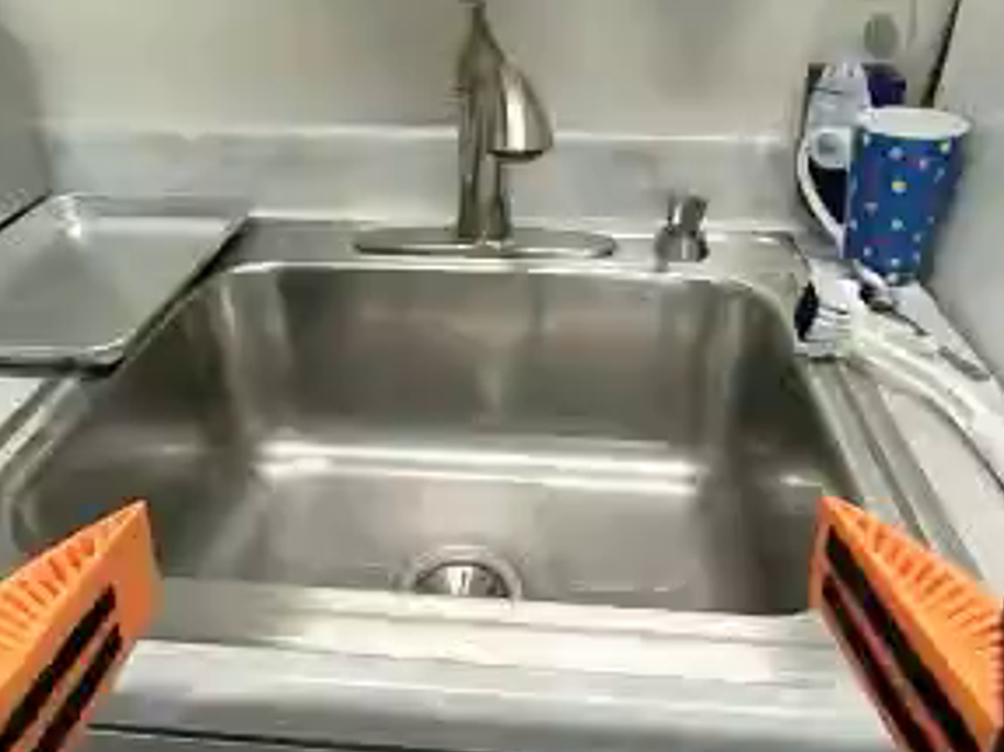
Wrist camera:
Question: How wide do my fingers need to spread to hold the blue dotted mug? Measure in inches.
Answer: 3.1

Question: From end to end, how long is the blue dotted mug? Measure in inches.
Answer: 5.3

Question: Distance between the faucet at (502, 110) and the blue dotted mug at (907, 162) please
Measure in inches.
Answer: 13.5

